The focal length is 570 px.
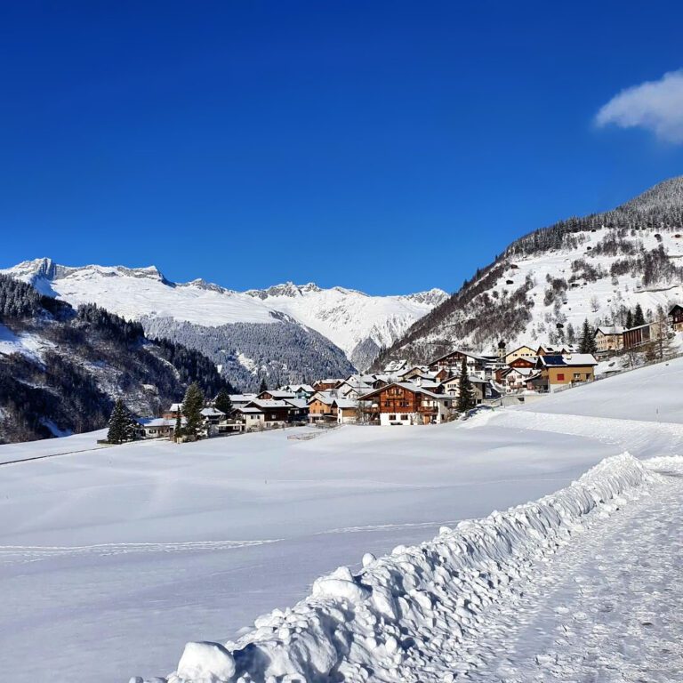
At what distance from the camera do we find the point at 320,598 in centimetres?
823

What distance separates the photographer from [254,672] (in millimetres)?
6199

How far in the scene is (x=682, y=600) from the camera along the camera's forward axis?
31.3 ft

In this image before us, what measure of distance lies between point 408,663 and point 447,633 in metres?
1.21

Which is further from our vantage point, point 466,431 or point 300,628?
point 466,431

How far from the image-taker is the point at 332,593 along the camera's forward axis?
8.30 metres

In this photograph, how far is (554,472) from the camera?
113 ft

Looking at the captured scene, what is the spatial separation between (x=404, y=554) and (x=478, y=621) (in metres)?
1.88

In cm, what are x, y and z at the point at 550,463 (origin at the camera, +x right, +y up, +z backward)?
(1480, -868, -4059)

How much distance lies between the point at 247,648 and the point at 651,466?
95.3ft

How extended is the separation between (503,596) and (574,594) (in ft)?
4.17

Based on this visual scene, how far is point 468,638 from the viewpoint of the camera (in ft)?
27.6

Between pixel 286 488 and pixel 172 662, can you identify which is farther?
pixel 286 488

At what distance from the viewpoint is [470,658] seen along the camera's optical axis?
775 cm

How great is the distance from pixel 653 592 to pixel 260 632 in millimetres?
7052

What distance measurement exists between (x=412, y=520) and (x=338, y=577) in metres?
13.4

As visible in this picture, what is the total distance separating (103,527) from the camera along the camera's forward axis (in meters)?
29.9

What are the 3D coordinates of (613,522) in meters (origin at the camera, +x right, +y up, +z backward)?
(7.74, -5.15, -16.30)

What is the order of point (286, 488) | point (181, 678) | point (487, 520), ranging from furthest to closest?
point (286, 488) → point (487, 520) → point (181, 678)

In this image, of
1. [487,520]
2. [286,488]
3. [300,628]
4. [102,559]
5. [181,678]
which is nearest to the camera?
[181,678]

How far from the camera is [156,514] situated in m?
33.4

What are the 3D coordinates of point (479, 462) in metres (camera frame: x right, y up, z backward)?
(11.34, -9.89, -46.94)
